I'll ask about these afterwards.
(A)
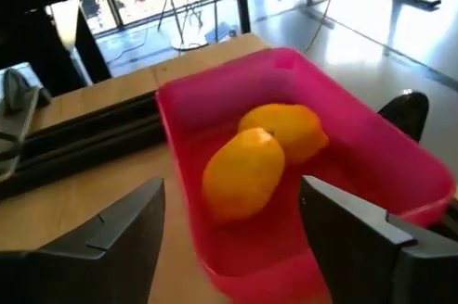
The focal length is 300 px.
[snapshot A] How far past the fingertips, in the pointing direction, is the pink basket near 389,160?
~0.064 m
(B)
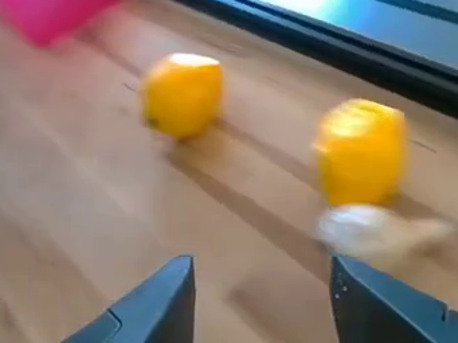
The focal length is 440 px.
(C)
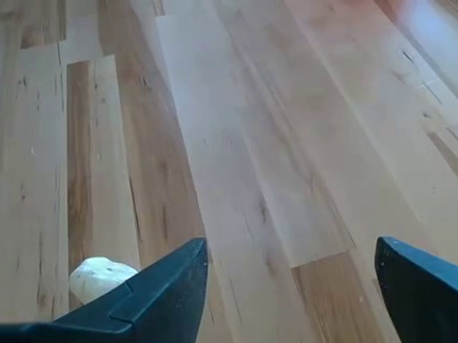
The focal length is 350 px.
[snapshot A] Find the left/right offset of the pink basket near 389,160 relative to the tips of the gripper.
0.094 m right
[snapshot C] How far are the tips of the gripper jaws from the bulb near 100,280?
~0.125 m
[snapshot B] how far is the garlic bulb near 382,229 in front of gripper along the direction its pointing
~0.089 m
